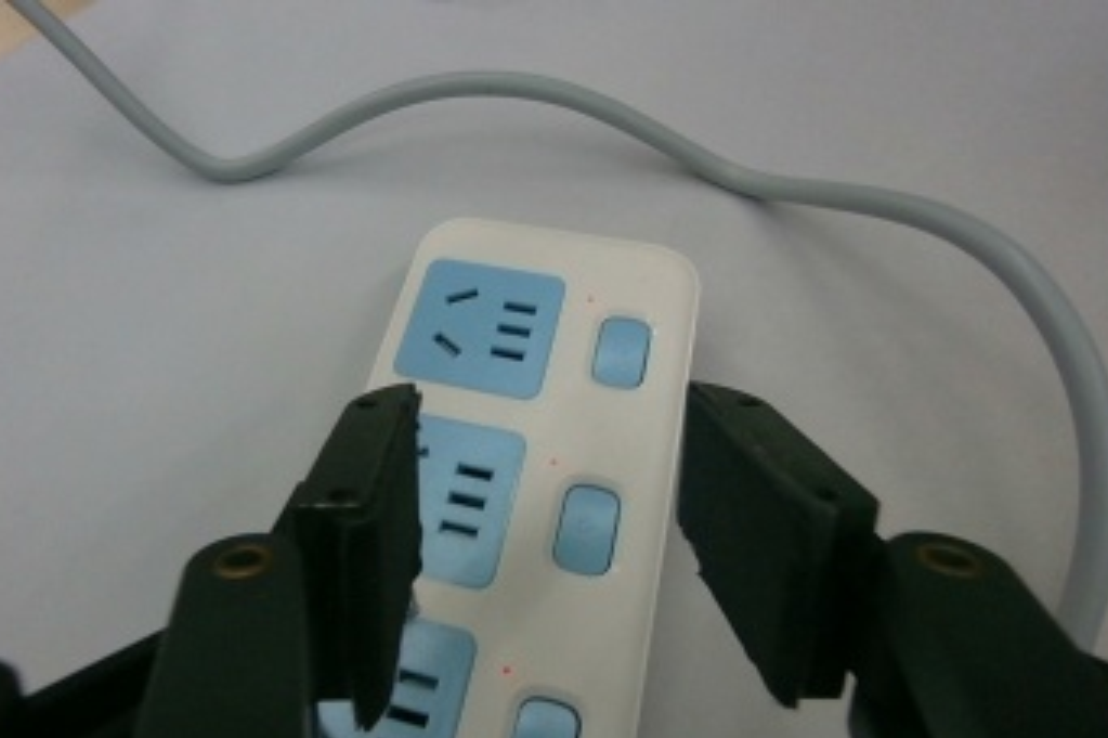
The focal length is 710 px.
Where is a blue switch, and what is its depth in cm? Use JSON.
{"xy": [586, 531], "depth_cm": 14.5}
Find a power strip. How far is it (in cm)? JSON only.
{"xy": [537, 339], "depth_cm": 16.5}
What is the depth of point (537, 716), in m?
0.128
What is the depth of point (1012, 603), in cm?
6.3
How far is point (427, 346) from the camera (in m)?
0.166
